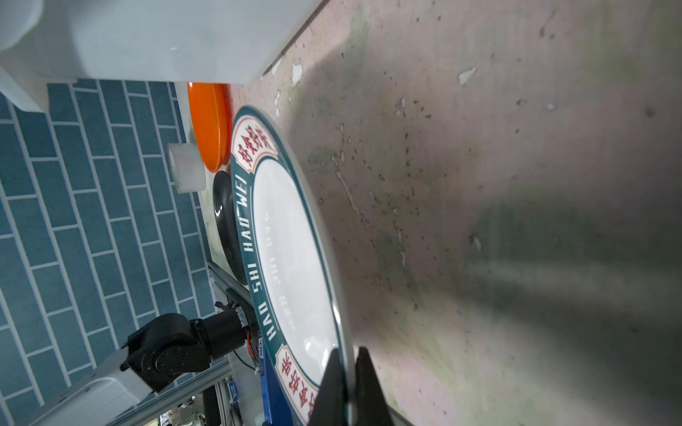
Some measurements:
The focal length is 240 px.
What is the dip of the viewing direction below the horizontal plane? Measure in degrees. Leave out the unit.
38
